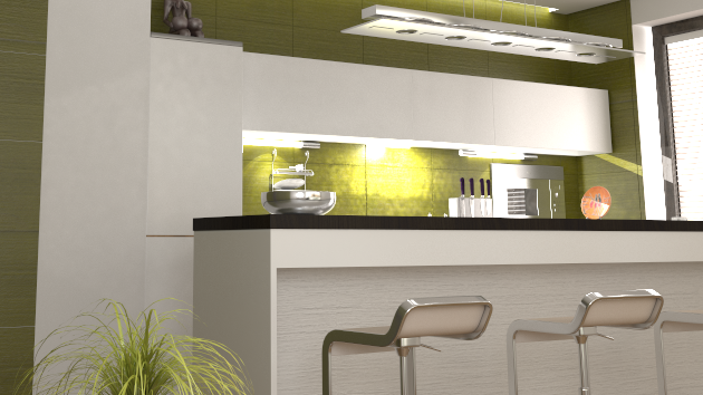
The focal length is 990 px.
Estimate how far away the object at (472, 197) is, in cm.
630.3
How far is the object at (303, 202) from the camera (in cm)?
411.7
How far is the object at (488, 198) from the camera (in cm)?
637.3
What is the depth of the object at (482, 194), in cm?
634.8
